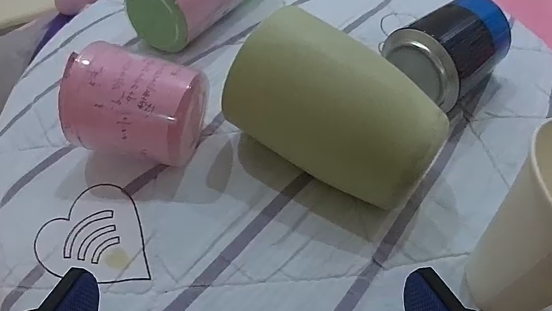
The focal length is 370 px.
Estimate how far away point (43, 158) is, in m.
0.22
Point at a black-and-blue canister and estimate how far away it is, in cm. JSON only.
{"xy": [449, 49], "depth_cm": 19.8}
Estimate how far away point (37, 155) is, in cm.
22.0
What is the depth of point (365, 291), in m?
0.16
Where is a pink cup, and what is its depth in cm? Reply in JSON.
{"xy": [121, 100], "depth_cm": 17.7}
